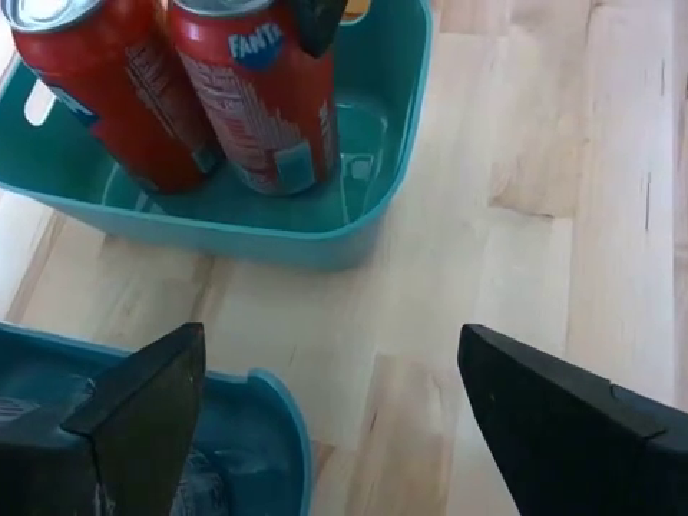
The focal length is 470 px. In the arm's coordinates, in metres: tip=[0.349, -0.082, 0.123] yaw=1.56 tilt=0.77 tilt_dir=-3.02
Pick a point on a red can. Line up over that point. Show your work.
Red can: pixel (264, 85)
Spot straight below the gripper: (348, 407)
Gap right in the picture: about -0.024 m
Gap up in the picture: about 0.111 m
Picture right, in the arm's axes = (cos(yaw), sin(yaw)) = (cos(1.56), sin(1.56)) = (0.011, 1.000)
Picture up, in the arm's axes = (-sin(yaw), cos(yaw)) = (-1.000, 0.011)
Move = gap right * picture right + gap up * picture up = -0.024 * (0.011, 1.000) + 0.111 * (-1.000, 0.011) = (-0.111, -0.023) m
New position = tip + move = (0.349, -0.082) + (-0.111, -0.023) = (0.238, -0.105) m
Distance to move = sqrt((-0.111)^2 + (-0.023)^2) = 0.113 m
Lined up before moving (within 0.02 m)? 0.113 >= 0.02, so no
